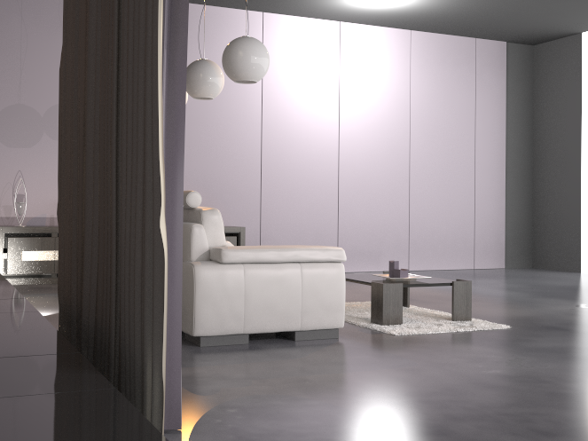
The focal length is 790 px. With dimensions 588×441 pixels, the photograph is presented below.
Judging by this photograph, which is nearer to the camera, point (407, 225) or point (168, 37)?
point (168, 37)

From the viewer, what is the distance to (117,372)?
9.02ft

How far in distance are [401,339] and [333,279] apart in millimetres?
535

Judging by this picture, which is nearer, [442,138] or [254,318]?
[254,318]

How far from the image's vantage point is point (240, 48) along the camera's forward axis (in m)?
4.85

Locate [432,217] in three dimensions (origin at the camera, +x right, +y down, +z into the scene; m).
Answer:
(1.74, -0.04, 9.93)

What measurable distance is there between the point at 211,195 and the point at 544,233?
4.59 m

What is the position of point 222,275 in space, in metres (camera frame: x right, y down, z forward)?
(-0.39, 0.30, 4.28)

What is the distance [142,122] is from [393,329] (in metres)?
2.96

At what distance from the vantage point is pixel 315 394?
3227 mm

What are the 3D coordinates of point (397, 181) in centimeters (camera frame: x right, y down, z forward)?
(128, -48, 971)

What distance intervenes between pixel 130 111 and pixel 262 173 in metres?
6.48

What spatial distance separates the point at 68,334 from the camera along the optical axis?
355 cm

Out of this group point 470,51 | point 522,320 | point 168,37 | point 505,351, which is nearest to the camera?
point 168,37

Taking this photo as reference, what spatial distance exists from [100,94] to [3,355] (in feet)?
3.50

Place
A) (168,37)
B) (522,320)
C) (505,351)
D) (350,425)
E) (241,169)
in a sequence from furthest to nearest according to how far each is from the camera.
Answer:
1. (241,169)
2. (522,320)
3. (505,351)
4. (350,425)
5. (168,37)

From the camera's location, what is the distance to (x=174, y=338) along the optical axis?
2.62m

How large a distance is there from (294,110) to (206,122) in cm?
109

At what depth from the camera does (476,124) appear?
10201 mm

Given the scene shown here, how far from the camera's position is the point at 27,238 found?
7473mm

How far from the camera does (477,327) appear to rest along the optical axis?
5.02 meters

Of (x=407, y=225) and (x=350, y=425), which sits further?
(x=407, y=225)

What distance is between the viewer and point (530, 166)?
10616 mm
